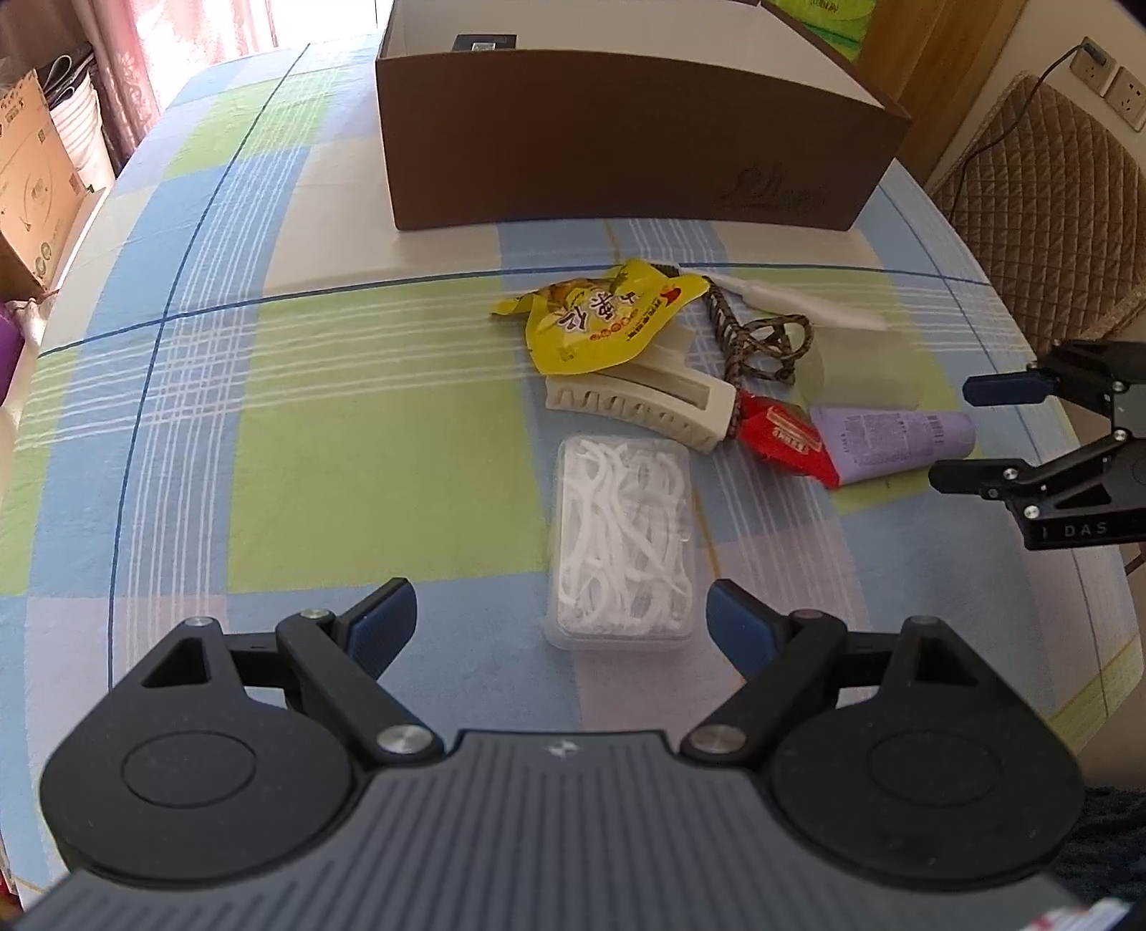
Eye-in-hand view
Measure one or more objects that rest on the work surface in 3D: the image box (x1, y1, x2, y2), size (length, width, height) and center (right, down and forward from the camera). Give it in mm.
red candy wrapper: [738, 391, 840, 489], [53, 45, 39], [100, -9, 239] mm

